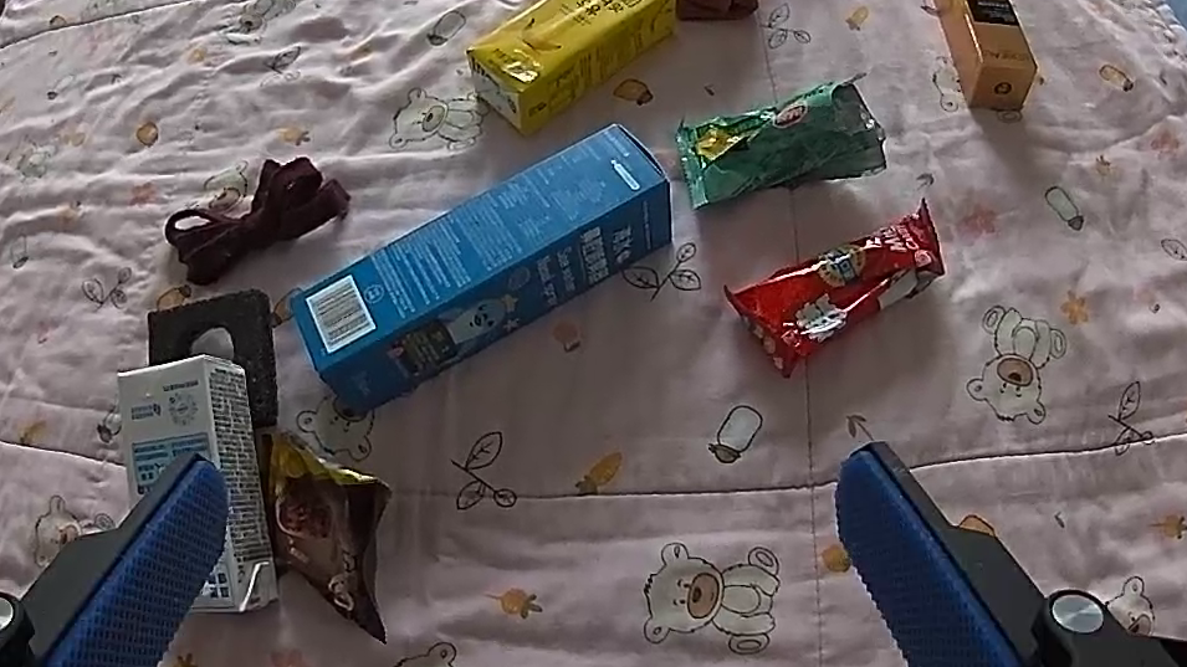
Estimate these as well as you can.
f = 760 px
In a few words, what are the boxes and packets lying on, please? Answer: A quilted cloth with bears.
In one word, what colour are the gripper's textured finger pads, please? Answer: Blue
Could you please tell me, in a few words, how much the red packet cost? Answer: Can't tell from the photo.
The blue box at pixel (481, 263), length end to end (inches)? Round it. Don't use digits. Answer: Seven inches
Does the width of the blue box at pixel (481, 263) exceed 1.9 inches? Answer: Yes
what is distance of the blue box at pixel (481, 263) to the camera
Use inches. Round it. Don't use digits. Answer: Thirteen inches
